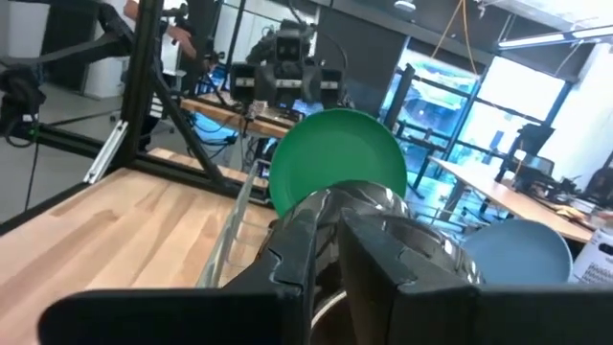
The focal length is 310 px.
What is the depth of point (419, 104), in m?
4.556
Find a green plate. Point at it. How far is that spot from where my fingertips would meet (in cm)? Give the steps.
Where the fingertips would meet: at (335, 223), depth: about 10.9 cm
Green plate: at (339, 148), depth: about 57.0 cm
Ahead = object depth - fingertip depth = 57.0 - 10.9 = 46.1 cm
Right of the fingertips: about 5.3 cm
Down from the fingertips: about -5.9 cm
Straight-line distance = sqrt(ahead^2 + right^2 + down^2) = sqrt(46.1^2 + 5.3^2 + (-5.9)^2) = 46.8 cm
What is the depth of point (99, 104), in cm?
373.2
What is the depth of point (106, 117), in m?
3.457
